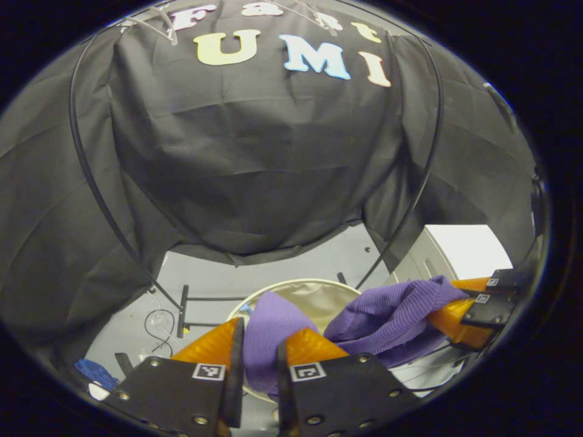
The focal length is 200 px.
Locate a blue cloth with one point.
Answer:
(95, 372)

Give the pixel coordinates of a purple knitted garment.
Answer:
(381, 318)

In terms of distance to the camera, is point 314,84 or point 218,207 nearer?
point 314,84

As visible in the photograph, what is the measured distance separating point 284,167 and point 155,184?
60.0cm

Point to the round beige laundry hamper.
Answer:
[317, 297]

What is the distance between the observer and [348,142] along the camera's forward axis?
716 millimetres

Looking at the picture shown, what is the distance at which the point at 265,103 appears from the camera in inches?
23.36

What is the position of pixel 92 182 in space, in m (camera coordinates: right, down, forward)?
(-0.450, -0.101, 0.260)

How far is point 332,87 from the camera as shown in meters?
0.592

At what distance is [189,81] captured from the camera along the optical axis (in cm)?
52.4

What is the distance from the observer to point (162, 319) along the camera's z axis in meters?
0.734

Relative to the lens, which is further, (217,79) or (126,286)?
(126,286)

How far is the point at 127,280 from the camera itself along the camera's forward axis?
759mm

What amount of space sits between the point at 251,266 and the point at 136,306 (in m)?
0.766

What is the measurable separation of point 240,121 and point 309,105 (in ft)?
0.889

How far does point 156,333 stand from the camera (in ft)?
2.169

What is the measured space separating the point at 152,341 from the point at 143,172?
100.7 cm

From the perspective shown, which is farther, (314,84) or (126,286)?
(126,286)

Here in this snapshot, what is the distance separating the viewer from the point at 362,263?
1.087 meters

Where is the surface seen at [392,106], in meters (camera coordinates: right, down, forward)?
(0.504, -0.571, 0.664)
